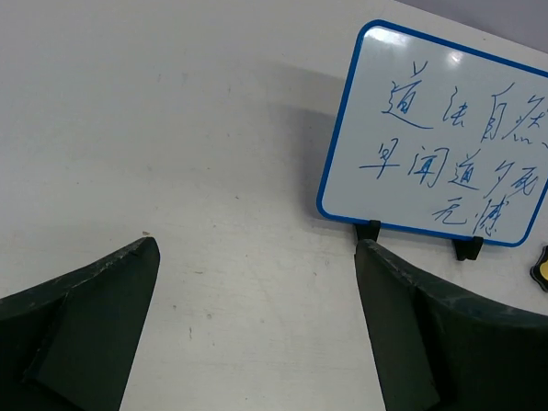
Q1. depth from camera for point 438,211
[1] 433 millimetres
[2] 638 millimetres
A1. 1

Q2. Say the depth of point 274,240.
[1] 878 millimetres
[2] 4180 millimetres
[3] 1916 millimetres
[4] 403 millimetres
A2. 4

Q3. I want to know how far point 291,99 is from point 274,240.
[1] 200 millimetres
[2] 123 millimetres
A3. 1

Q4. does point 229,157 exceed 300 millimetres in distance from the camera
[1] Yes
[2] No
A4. 1

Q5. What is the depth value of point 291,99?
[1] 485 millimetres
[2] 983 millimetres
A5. 1

